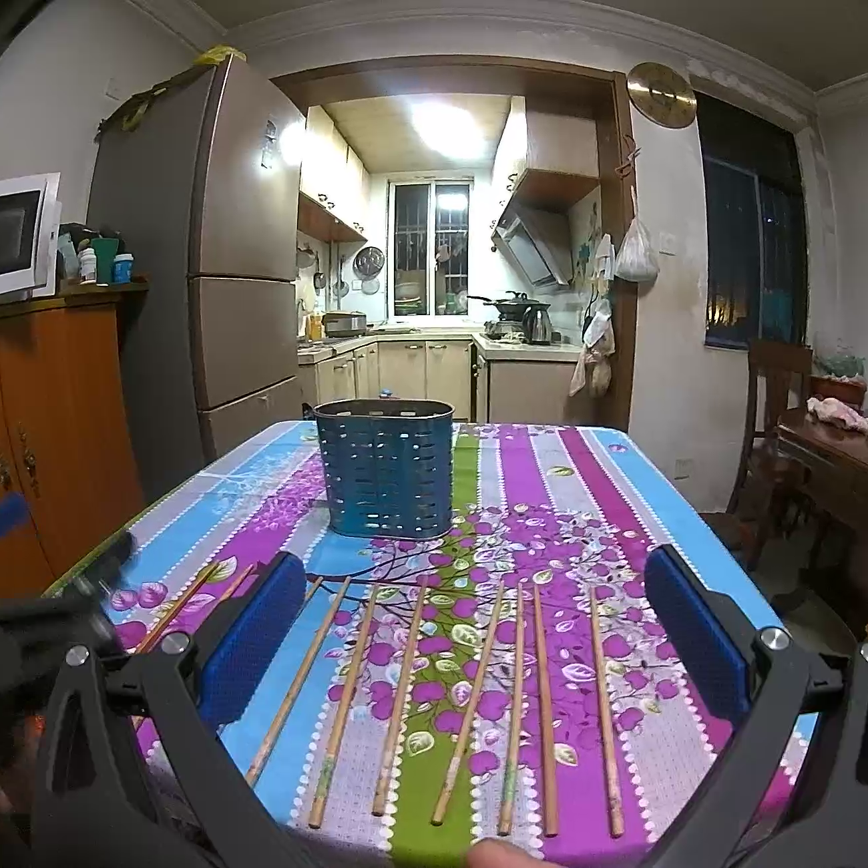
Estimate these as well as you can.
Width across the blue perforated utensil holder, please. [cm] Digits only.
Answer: 13.9
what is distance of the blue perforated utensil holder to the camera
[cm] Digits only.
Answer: 40.7
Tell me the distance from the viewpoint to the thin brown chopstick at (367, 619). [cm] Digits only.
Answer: 31.3
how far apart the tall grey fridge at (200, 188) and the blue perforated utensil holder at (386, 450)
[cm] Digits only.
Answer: 94.2
